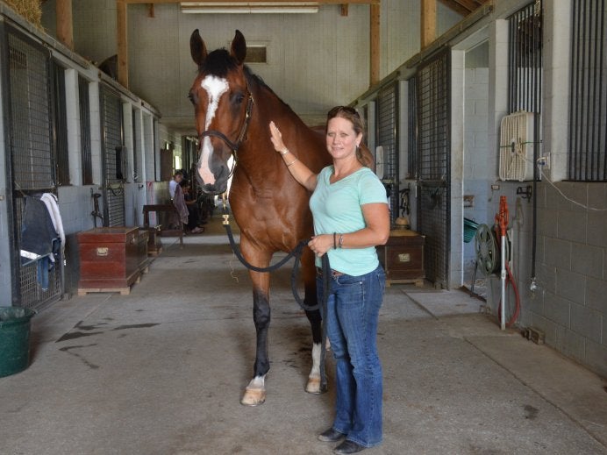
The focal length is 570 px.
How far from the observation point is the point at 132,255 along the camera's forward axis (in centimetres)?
594

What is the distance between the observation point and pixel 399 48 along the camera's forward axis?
11.5 m

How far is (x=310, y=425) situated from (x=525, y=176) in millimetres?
2360

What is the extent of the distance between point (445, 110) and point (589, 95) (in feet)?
7.53

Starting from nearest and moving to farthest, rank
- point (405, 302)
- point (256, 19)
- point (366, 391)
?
point (366, 391), point (405, 302), point (256, 19)

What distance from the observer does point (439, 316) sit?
15.1 ft

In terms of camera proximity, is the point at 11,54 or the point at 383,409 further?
the point at 11,54

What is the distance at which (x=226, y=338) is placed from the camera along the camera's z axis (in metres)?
3.98

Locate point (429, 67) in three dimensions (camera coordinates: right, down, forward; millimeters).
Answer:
(1335, -1702, 6024)

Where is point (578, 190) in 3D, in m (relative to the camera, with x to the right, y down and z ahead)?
(1.60, -0.21, 3.30)

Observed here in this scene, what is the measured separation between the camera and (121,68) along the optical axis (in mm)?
9544

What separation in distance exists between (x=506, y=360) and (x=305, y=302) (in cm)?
136

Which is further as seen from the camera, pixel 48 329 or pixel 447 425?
pixel 48 329

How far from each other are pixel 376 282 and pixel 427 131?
442 centimetres

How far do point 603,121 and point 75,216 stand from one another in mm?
4938

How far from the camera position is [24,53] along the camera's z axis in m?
4.78

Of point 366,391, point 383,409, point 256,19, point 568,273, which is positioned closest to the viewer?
point 366,391

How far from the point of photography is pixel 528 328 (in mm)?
3910

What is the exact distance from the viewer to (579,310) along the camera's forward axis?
3321 millimetres

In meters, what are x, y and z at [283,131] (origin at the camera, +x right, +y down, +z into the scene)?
(-0.10, -0.48, 2.84)

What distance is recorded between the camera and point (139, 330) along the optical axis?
4.24 m

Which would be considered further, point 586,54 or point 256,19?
point 256,19

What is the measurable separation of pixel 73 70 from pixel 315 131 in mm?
3611
